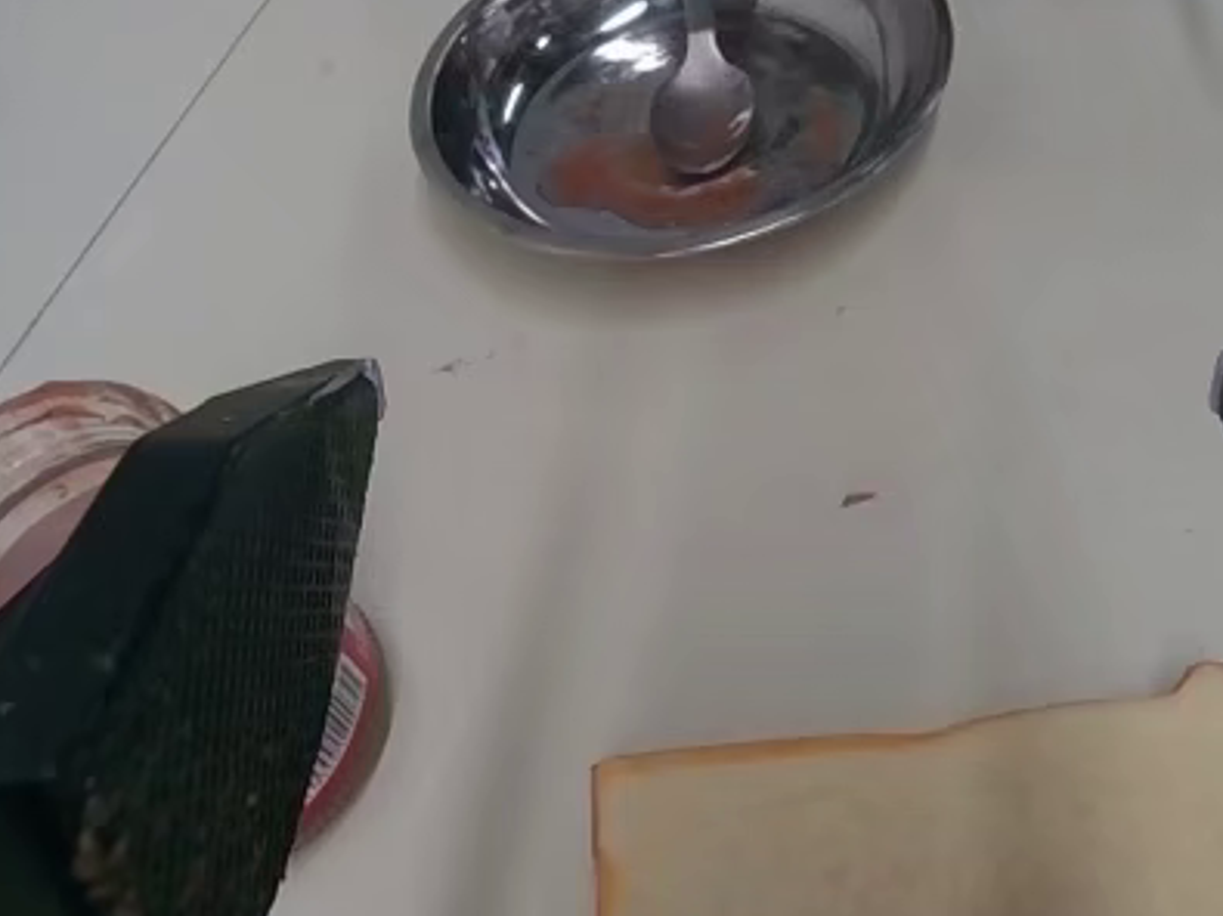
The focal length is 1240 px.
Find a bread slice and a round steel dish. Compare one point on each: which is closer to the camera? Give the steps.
Bread slice: at (1075, 861), depth ≈ 19.5 cm
Round steel dish: at (530, 103), depth ≈ 34.2 cm
Comparison: 19.5 < 34.2
Answer: bread slice
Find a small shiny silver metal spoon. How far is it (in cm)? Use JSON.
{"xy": [704, 109], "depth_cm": 32.7}
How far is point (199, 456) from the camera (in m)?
0.075
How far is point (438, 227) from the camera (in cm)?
32.8
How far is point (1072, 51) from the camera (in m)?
0.328
